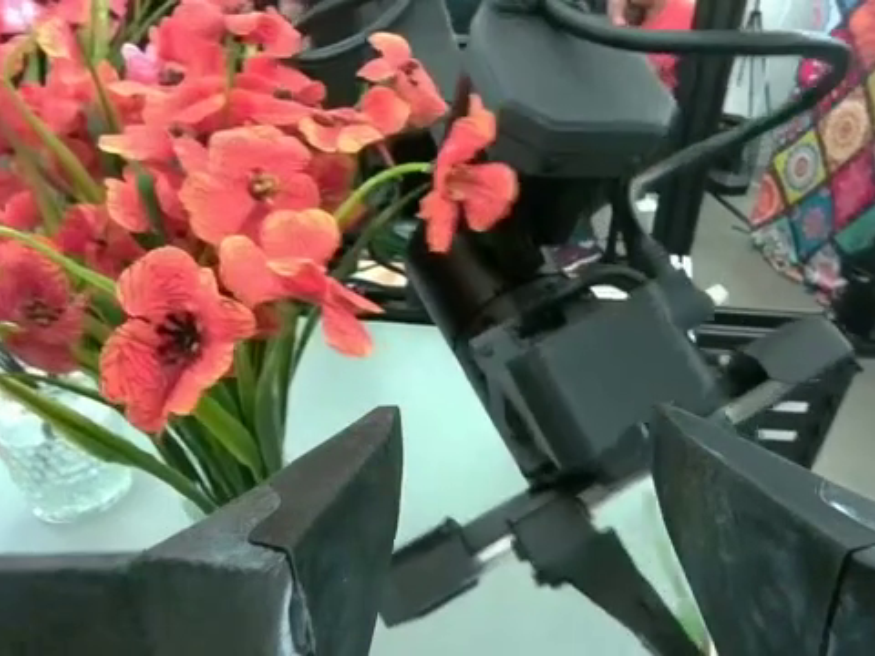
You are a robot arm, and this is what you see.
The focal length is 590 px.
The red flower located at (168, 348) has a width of 3.1 cm.
